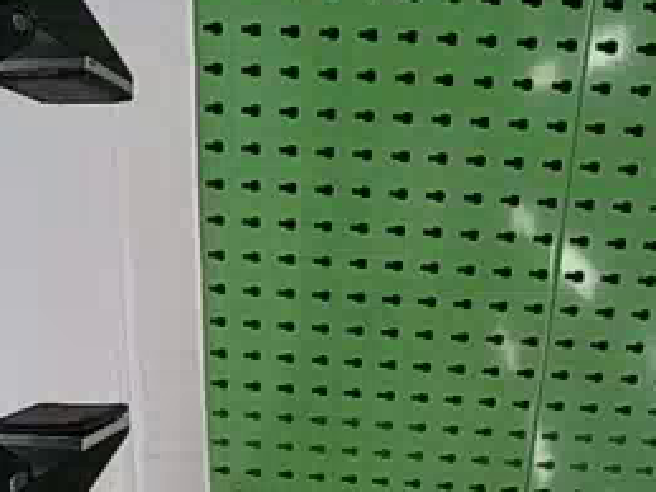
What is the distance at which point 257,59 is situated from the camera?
28.24 inches

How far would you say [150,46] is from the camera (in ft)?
2.005

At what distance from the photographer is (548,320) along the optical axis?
0.739 metres

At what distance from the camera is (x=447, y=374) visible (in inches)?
30.40

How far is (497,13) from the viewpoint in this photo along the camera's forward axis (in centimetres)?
66.6

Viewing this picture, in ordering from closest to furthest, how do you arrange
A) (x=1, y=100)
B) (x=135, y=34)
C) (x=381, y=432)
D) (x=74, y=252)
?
(x=1, y=100)
(x=74, y=252)
(x=135, y=34)
(x=381, y=432)

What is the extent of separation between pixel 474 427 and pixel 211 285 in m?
0.433

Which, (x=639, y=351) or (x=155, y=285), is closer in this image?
(x=155, y=285)

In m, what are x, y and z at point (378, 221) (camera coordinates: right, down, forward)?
(0.070, -0.032, 0.742)

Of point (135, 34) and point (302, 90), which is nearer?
point (135, 34)

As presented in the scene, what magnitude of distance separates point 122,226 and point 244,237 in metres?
0.214

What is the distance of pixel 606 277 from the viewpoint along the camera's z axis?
28.20 inches

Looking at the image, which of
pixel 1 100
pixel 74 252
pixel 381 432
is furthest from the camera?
pixel 381 432

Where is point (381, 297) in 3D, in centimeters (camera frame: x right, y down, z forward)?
(7.6, 7.3, 76.5)

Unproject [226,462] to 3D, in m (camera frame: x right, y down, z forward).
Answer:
(-0.153, 0.331, 0.843)

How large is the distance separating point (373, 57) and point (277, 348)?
42.3cm

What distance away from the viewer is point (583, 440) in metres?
0.762

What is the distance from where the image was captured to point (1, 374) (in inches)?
16.70

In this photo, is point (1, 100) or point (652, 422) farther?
point (652, 422)

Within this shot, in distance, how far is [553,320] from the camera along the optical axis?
738 millimetres

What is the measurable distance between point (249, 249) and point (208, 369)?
193mm

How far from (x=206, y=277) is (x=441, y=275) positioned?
1.087 ft

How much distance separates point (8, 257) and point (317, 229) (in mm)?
403
